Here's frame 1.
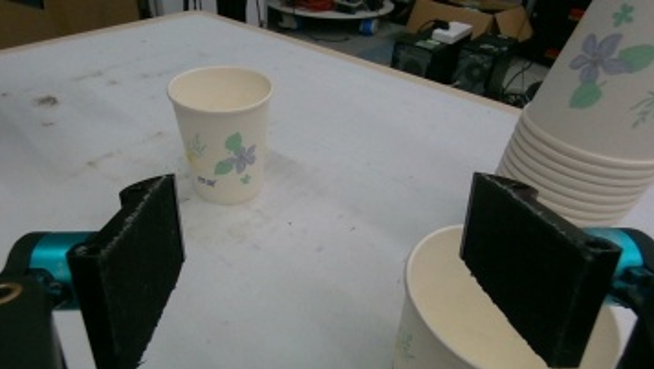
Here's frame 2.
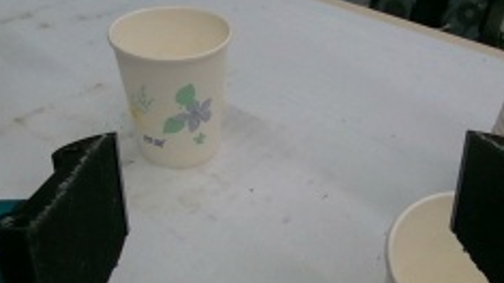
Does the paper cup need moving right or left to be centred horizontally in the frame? Right.
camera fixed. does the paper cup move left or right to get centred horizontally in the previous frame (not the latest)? Right.
